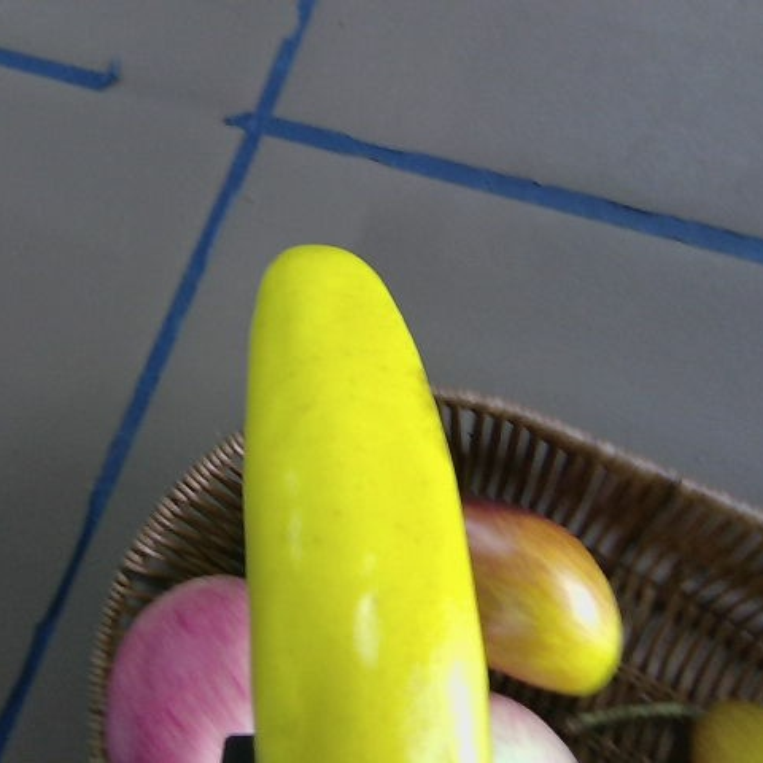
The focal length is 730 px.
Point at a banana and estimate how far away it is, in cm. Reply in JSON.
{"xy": [366, 635], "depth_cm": 10.4}
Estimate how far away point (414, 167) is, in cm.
33.0
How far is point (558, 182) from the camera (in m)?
0.311
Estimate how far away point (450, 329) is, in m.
0.312
